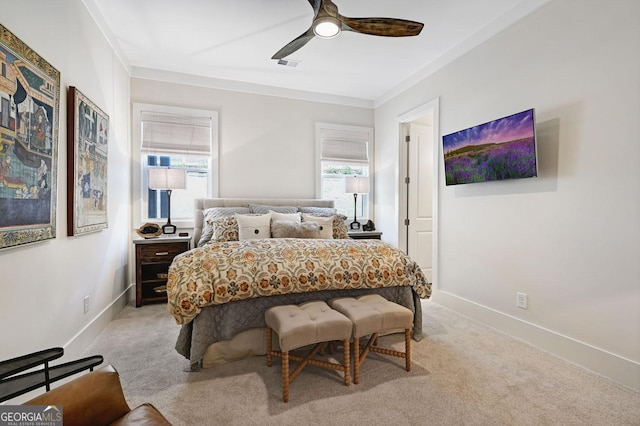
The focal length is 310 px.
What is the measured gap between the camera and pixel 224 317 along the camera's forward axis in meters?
2.19

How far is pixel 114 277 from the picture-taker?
331cm

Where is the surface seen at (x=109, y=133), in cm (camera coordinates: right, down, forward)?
(-215, -81, 315)

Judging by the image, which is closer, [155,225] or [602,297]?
[602,297]

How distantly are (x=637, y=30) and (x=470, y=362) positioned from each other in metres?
2.46

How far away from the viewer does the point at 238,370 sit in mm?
2141

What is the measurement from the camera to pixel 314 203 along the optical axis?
4.63m

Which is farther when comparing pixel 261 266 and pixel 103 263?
pixel 103 263

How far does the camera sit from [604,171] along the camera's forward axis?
2139mm

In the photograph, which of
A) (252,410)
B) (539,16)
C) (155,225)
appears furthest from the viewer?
(155,225)

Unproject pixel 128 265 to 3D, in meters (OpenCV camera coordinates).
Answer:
(-2.41, 0.66, 3.88)

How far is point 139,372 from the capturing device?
2127 millimetres

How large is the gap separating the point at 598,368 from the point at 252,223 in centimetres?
311

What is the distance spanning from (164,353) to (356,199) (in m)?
3.48

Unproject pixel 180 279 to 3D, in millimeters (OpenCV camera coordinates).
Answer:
(-947, 451, 2088)

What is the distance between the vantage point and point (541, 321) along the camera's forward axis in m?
2.55

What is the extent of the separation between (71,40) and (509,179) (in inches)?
145

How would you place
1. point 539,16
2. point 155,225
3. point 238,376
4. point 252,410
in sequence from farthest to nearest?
point 155,225 → point 539,16 → point 238,376 → point 252,410

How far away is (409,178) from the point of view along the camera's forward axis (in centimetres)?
456

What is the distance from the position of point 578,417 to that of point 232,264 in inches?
87.4

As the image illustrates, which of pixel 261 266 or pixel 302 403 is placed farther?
pixel 261 266

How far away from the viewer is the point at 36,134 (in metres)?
1.79

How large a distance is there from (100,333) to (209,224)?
146cm
